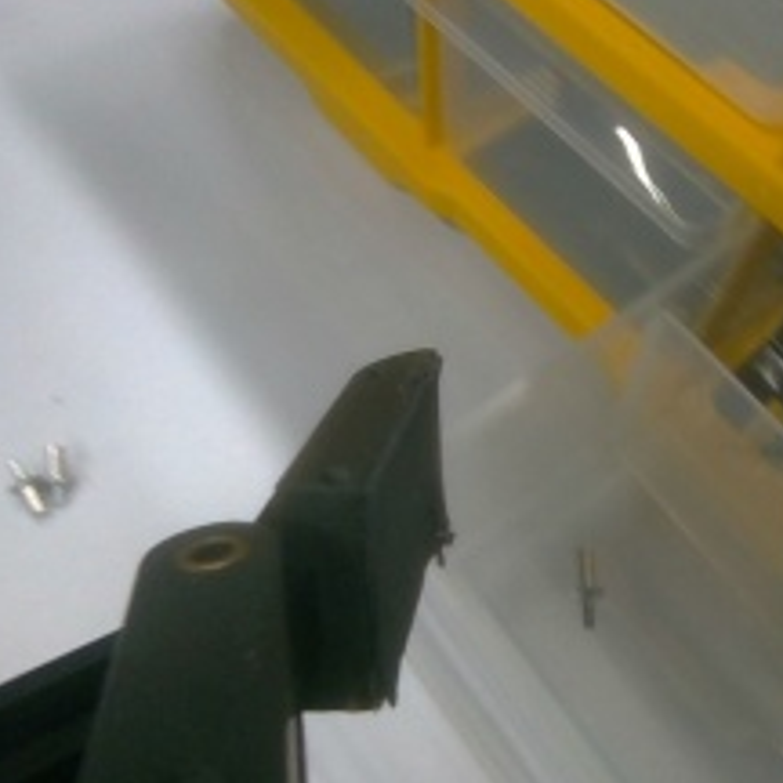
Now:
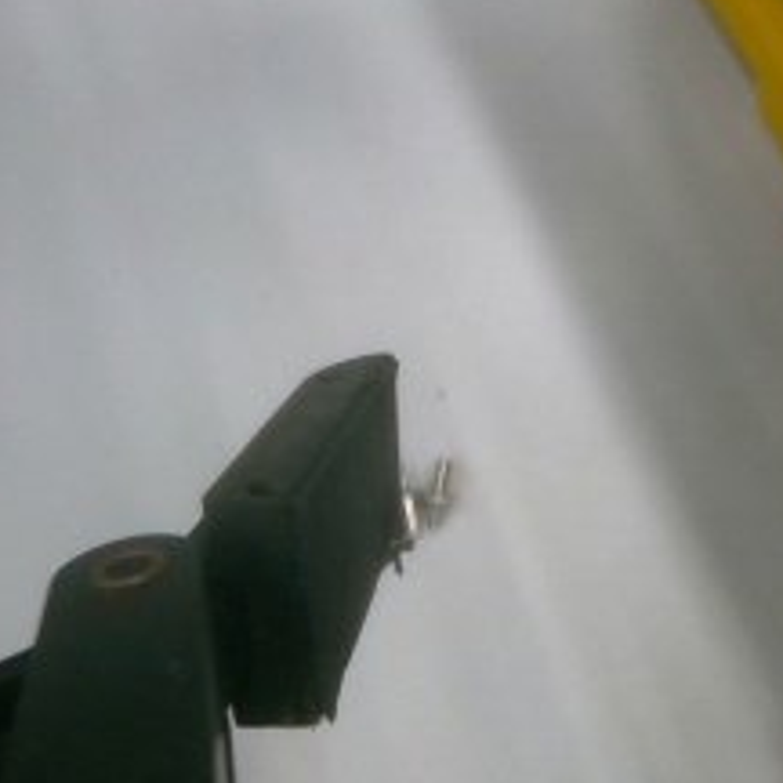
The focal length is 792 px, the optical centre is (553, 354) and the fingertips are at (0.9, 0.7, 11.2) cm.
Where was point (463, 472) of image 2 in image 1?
[83, 454]
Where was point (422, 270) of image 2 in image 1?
[27, 304]
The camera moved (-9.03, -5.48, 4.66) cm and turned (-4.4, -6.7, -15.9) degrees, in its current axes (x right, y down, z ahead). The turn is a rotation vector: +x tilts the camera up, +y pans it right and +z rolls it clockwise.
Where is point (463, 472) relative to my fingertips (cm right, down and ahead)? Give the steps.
In image 1: (83, 454)
Lens distortion: small
With the camera's turn undone = (83, 454) rotated by (4.4, 6.7, 15.9) degrees = (199, 277)
Shift in x = 199 - 463 = -264 px
Pixels from centre = 199 - 553 = -354 px
Depth = (focal length * move right - pixels from centre * move ahead) / shift = (792 * (-9.03) - (-354) * 4.66) / (-264) = (-7151.76 - (-1649.64)) / (-264) = -5502.12 / (-264) = 20.8 cm
Right of the camera = (x - centre x) * depth / focal length = (463 - 553) * 20.8 / 792 = -2.4 cm
Down from the camera = (y - centre y) * depth / focal length = (472 - 354) * 20.8 / 792 = 3.1 cm
From the fingertips = (right, down, depth) - fingertips = (-2.4, 3.1, 20.8) - (0.9, 0.7, 11.2) = (-3.3, 2.4, 9.6) cm
Is that point where the fingertips would close? no
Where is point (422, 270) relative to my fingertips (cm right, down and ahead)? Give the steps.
In image 1: (27, 304)
Lens distortion: small
With the camera's turn undone = (27, 304) rotated by (4.4, 6.7, 15.9) degrees = (184, 125)
Shift in x = 184 - 422 = -238 px
Pixels from centre = 184 - 553 = -369 px
Depth = (focal length * move right - pixels from centre * move ahead) / shift = (792 * (-9.03) - (-369) * 4.66) / (-238) = (-7151.76 - (-1719.54)) / (-238) = -5432.22 / (-238) = 22.8 cm
Right of the camera = (x - centre x) * depth / focal length = (422 - 553) * 22.8 / 792 = -3.8 cm
Down from the camera = (y - centre y) * depth / focal length = (270 - 354) * 22.8 / 792 = -2.4 cm
From the fingertips = (right, down, depth) - fingertips = (-3.8, -2.4, 22.8) - (0.9, 0.7, 11.2) = (-4.7, -3.1, 11.6) cm
Is that point where the fingertips would close? no
